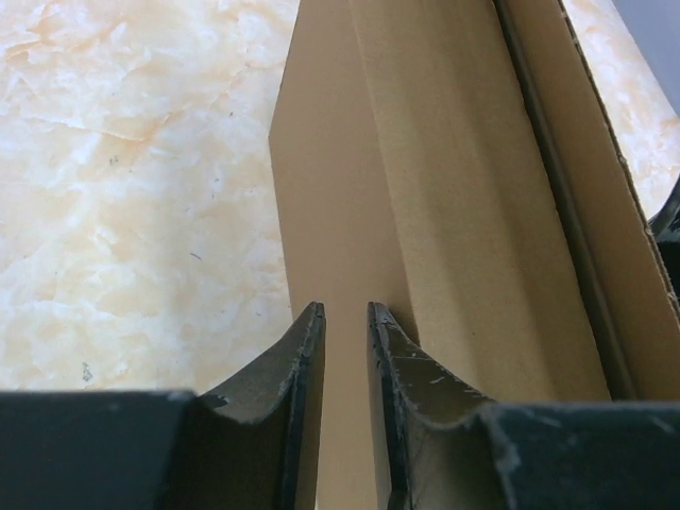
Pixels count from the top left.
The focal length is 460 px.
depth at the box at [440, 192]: 0.142 meters
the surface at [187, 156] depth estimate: 0.315 meters
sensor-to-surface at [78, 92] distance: 0.306 meters
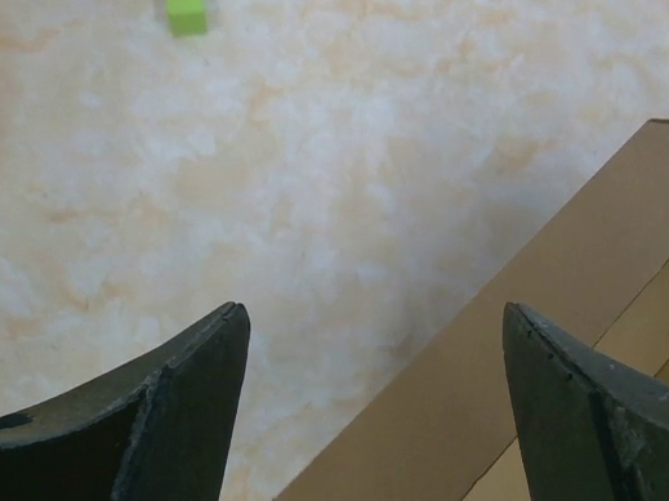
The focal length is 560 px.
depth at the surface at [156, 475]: 0.089 meters
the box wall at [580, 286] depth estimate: 0.214 meters
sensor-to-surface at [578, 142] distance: 0.434 meters
